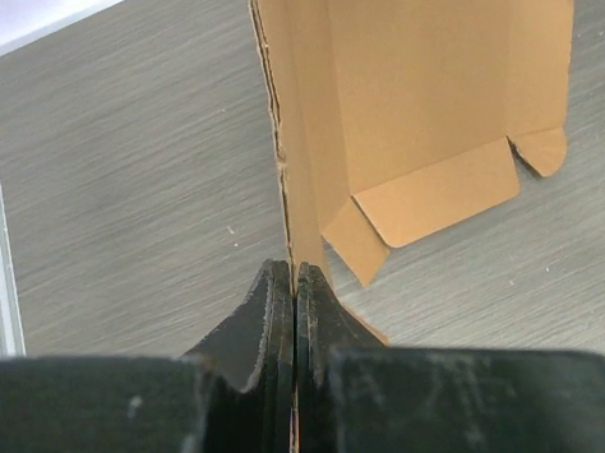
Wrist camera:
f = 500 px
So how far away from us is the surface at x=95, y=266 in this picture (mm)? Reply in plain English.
It's roughly 533 millimetres from the lens.
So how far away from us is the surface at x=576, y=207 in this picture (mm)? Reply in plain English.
It's roughly 463 millimetres from the lens.
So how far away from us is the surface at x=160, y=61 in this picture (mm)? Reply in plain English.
It's roughly 601 millimetres from the lens.
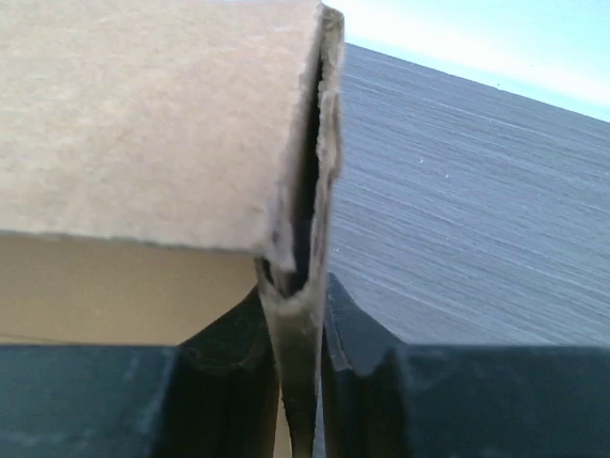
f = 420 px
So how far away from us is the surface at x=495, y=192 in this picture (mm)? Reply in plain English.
It's roughly 280 millimetres from the lens.
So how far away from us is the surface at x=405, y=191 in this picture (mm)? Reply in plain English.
It's roughly 280 millimetres from the lens.
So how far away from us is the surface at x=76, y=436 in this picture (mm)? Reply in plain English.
It's roughly 30 millimetres from the lens.
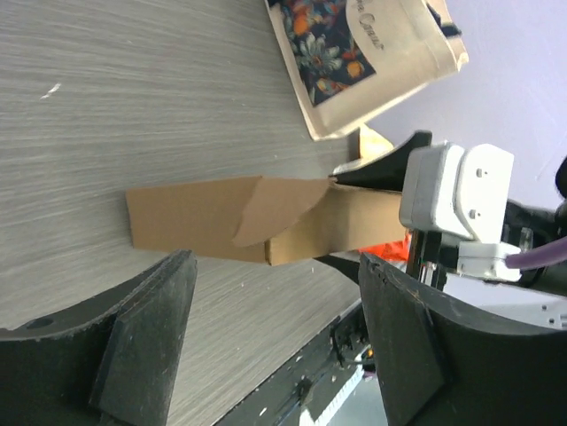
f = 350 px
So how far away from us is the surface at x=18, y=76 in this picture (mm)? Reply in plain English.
It's roughly 294 millimetres from the lens.
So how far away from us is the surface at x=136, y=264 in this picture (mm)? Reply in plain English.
It's roughly 348 millimetres from the lens.
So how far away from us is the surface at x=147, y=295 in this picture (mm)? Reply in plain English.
It's roughly 94 millimetres from the lens.
